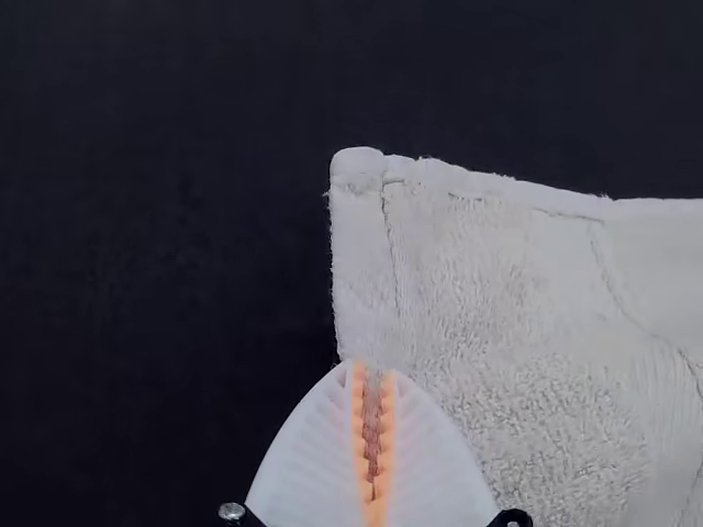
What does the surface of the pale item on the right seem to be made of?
It seems to be made of a soft, fuzzy fabric like terry cloth.
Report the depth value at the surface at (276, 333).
About 0.183 metres
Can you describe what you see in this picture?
My pale gripper fingers, with orange ridged inner faces, are at the edge of an off-white towel lying on a plain, very dark surface.
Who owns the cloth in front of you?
I can't tell who owns it from a photo.
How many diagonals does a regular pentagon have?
A regular pentagon has five diagonals.
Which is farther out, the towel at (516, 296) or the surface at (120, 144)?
The surface at (120, 144)
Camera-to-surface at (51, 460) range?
About 0.154 metres
